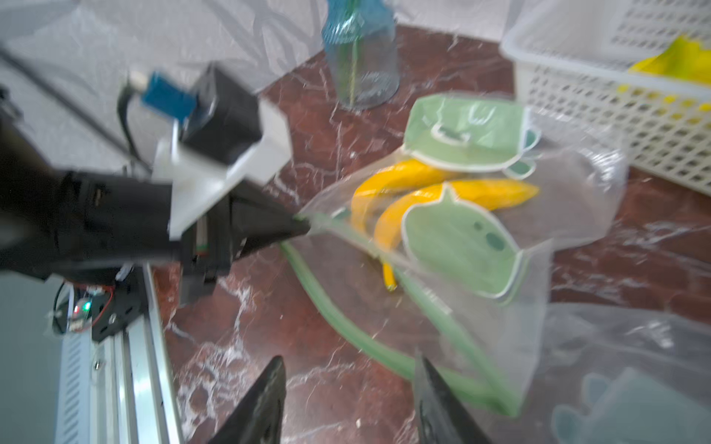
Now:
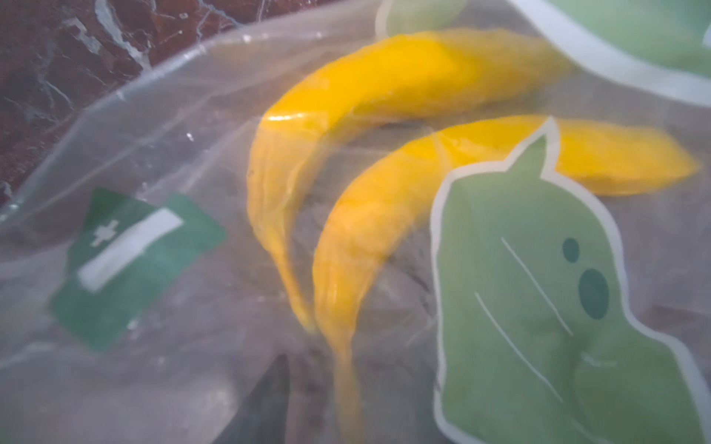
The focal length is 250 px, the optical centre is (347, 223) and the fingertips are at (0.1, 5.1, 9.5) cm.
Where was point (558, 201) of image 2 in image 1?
[465, 210]
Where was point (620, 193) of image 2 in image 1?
[504, 204]
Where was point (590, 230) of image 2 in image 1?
[483, 218]
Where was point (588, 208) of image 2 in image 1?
[479, 211]
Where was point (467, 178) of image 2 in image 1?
[419, 205]
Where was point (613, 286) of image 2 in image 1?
[503, 238]
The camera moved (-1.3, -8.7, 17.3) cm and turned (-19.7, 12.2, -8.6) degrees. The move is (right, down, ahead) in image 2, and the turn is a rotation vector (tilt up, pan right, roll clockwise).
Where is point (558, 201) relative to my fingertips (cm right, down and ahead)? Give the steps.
Same point in image 1: (465, 210)
Lens distortion: small
Corrected for the turn = (465, 210) rotated by (19.7, -12.2, 8.6) degrees = (417, 138)
Shift in x = 417 - 558 = -141 px
Pixels from centre = 417 - 347 = 70 px
Depth = (focal length · move right - pixels from centre · move ahead) / shift = (250 · (-1.3) - 70 · 17.3) / (-141) = (-325 - 1211) / (-141) = -1536 / (-141) = 10.9 cm
Right of the camera = (x - centre x) · depth / focal length = (558 - 347) · 10.9 / 250 = 9.2 cm
Down from the camera = (y - centre y) · depth / focal length = (201 - 223) · 10.9 / 250 = -1.0 cm
Offset = (right, down, depth) - fingertips = (9.2, -1.0, 10.9) - (0.1, 5.1, 9.5) = (9.1, -6.1, 1.4) cm
Between the fingers? no
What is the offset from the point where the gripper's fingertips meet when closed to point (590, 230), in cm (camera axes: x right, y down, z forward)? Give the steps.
Same point in image 1: (483, 218)
Lens distortion: small
Corrected for the turn = (483, 218) rotated by (19.7, -12.2, 8.6) degrees = (431, 149)
Shift in x = 431 - 590 = -159 px
Pixels from centre = 431 - 347 = 84 px
Depth = (focal length · move right - pixels from centre · move ahead) / shift = (250 · (-1.3) - 84 · 17.3) / (-159) = (-325 - 1453.2) / (-159) = -1778.2 / (-159) = 11.2 cm
Right of the camera = (x - centre x) · depth / focal length = (590 - 347) · 11.2 / 250 = 10.9 cm
Down from the camera = (y - centre y) · depth / focal length = (230 - 223) · 11.2 / 250 = 0.3 cm
Offset = (right, down, depth) - fingertips = (10.9, 0.3, 11.2) - (0.1, 5.1, 9.5) = (10.8, -4.8, 1.7) cm
Between the fingers? no
